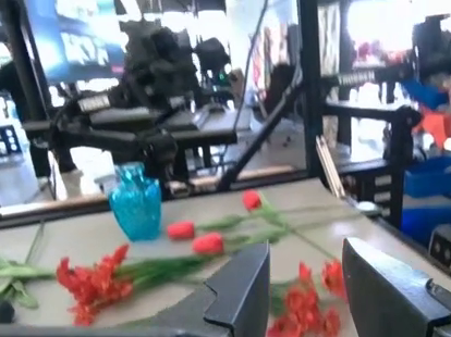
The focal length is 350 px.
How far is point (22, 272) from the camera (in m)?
0.495
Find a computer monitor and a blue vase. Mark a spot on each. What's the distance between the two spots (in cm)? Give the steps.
Computer monitor: at (74, 25), depth ≈ 125.2 cm
Blue vase: at (135, 196), depth ≈ 57.4 cm
Difference across the image ≈ 79.0 cm
Depth difference = 125.2 - 57.4 = 67.8 cm
Straight-line distance = √(difference across the image² + depth difference²) = √(79.0² + 67.8²) = 104.1 cm
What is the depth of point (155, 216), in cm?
61.1
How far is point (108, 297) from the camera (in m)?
0.424
